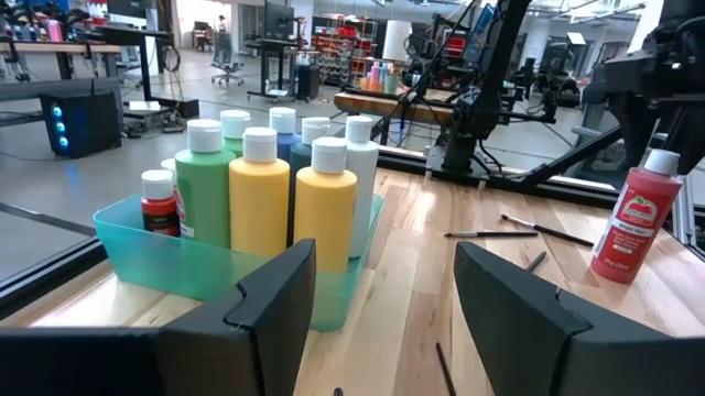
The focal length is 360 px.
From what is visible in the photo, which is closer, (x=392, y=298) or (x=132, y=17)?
(x=392, y=298)

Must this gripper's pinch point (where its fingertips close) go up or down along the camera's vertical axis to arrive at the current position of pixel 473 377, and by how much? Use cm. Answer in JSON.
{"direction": "down", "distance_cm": 13.0}

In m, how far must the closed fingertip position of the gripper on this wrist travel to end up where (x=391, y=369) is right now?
0.23

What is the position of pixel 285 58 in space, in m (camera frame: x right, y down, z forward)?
(-0.848, -1.738, 4.334)

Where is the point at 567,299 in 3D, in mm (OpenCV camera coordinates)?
(41, 19, 69)

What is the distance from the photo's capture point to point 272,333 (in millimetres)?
67

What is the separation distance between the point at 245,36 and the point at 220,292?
4641 mm

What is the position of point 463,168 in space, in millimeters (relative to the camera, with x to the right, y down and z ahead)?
(233, -70, 771)

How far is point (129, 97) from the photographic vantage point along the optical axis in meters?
3.74

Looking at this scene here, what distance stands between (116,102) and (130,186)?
105.9 centimetres

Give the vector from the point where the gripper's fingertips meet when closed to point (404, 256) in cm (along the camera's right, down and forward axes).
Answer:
(5.5, 5.4, 35.9)

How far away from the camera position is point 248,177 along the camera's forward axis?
28.2cm

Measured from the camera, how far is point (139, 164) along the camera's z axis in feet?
9.24

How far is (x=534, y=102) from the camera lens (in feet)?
9.38

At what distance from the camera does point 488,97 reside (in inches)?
25.75

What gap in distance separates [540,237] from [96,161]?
128.67 inches

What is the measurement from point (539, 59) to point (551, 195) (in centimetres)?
295.9

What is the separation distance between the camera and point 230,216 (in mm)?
317

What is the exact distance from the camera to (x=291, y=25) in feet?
13.21

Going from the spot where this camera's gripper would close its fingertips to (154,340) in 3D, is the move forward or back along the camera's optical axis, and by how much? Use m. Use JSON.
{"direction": "back", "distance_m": 0.075}

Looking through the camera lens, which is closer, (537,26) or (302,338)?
(302,338)

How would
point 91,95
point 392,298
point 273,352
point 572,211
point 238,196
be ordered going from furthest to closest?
point 91,95, point 572,211, point 392,298, point 238,196, point 273,352

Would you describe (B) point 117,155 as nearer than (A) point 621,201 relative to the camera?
No

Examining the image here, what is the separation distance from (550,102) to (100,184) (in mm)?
3313

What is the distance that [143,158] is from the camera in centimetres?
295.3

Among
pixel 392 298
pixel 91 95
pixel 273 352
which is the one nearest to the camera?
pixel 273 352

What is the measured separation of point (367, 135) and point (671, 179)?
359 millimetres
